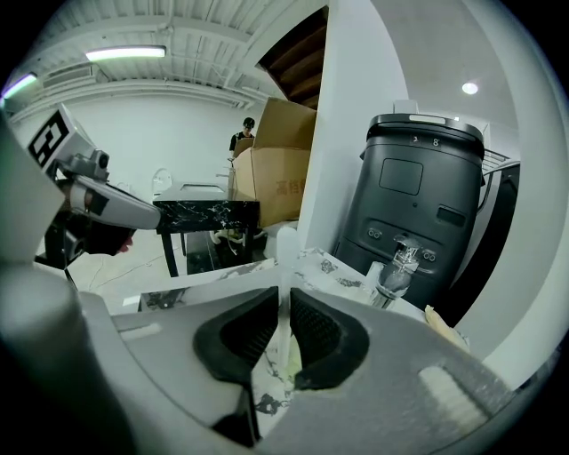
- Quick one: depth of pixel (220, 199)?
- Looks like 58.7 cm.
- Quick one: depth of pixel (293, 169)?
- Looks like 77.8 cm.
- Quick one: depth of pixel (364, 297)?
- Looks like 22.5 cm.
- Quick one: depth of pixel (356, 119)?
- Looks like 63.9 cm.
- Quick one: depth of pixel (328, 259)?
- Looks like 33.6 cm.
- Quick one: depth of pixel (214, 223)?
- Looks like 59.2 cm.
